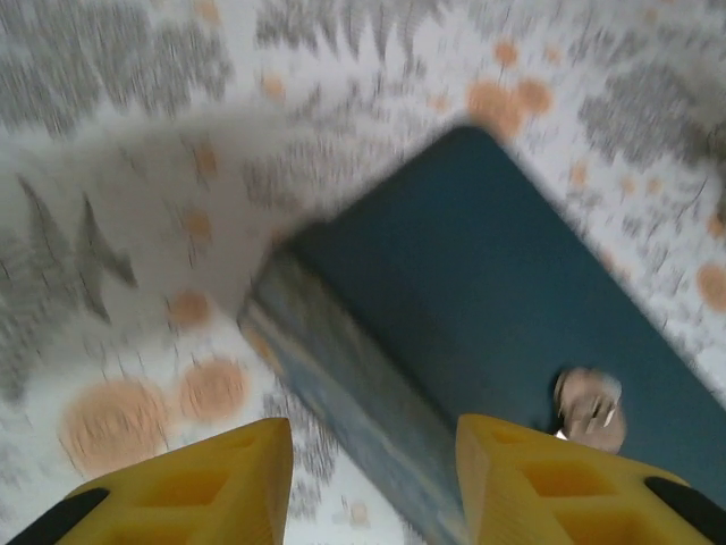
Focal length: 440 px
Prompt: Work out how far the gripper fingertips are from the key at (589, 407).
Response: 6.0 centimetres

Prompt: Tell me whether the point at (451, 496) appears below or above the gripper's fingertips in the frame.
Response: below

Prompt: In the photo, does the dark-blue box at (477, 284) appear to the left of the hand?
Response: no

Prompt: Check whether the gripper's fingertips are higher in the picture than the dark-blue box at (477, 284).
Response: no

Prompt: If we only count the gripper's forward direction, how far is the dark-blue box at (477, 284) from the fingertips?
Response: 3.4 centimetres

